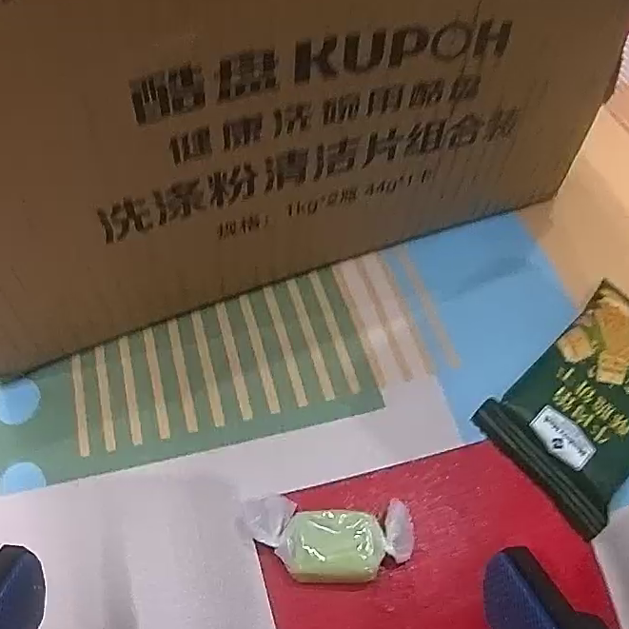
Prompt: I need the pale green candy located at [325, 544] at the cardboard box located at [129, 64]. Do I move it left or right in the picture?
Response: Left.

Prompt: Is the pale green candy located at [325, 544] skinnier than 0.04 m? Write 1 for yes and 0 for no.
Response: 1

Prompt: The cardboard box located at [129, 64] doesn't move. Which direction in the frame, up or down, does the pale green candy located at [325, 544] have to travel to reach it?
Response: Up.

